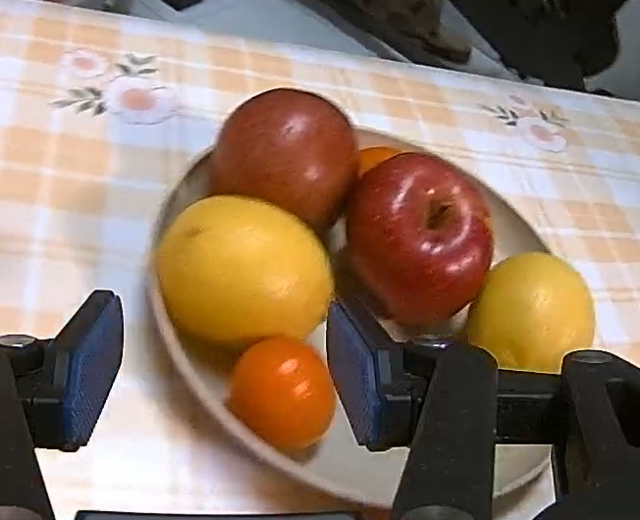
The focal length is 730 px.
Point 611,147 lies at roughly 19 inches from the camera.
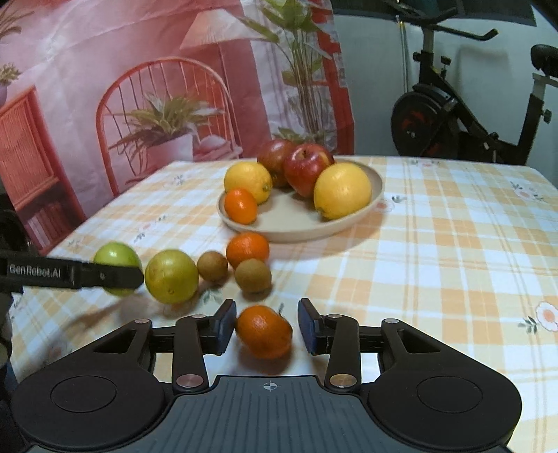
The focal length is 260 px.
Point 101,202 lies at roughly 25 inches from the camera.
